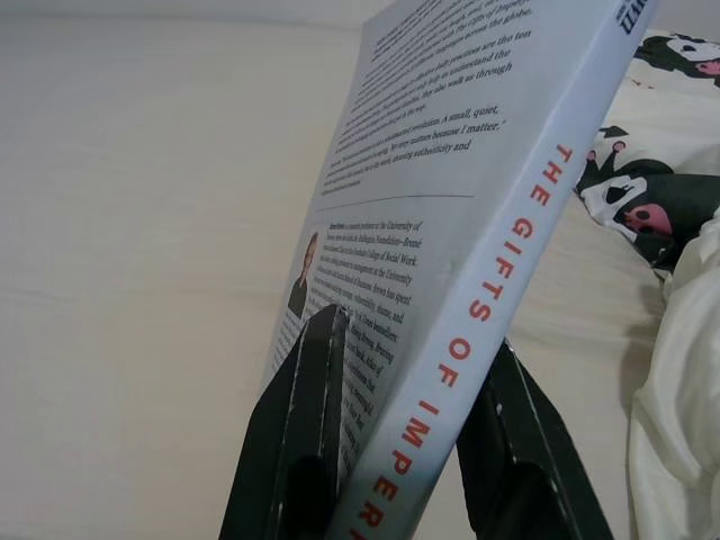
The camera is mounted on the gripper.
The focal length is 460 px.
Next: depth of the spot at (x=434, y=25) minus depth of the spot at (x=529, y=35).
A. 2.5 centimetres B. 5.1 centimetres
B. 5.1 centimetres
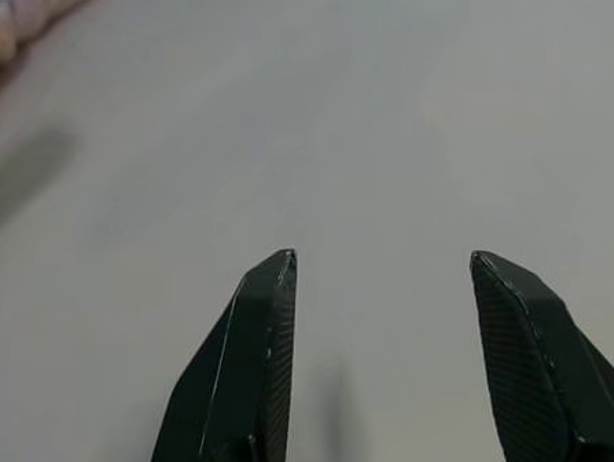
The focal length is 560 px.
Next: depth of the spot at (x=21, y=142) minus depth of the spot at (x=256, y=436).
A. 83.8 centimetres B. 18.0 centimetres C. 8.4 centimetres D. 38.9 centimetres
D. 38.9 centimetres
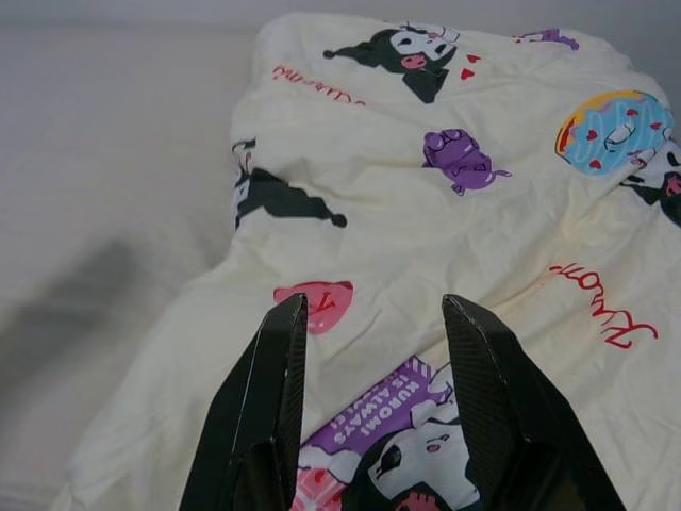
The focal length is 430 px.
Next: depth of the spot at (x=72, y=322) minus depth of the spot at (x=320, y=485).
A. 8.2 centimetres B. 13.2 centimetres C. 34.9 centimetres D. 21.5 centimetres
B. 13.2 centimetres
